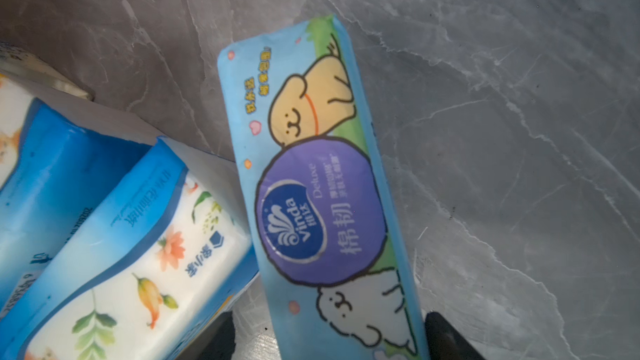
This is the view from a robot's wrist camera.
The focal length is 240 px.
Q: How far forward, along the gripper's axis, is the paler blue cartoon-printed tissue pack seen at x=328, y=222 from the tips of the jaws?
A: 0.8 centimeters
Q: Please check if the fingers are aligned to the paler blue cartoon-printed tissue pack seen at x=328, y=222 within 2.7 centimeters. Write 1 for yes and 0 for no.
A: 0
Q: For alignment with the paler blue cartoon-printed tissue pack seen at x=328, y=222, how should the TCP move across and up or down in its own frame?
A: 0.1 centimeters to the left, then 4.1 centimeters up
